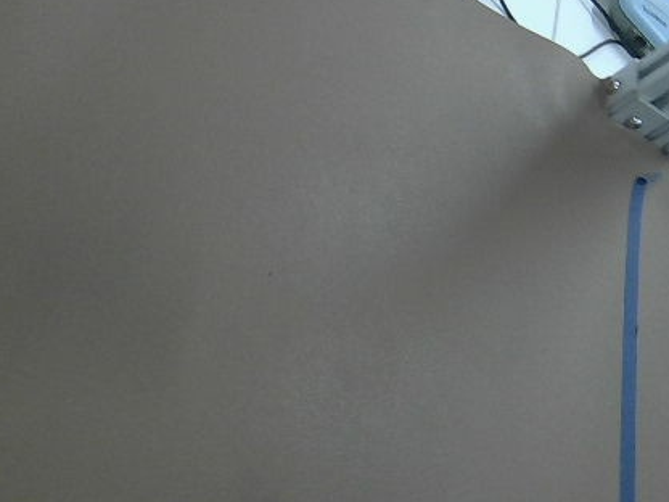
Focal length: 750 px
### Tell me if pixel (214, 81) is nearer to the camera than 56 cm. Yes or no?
Yes

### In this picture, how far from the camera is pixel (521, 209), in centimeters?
Depth: 42.3 cm.

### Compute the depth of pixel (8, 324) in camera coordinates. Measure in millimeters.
286 mm from the camera.

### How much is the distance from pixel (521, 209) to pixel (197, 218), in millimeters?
Somewhere around 188 mm.

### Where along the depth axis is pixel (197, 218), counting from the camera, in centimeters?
That's 33.7 cm.

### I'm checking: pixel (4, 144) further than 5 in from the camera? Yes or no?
Yes

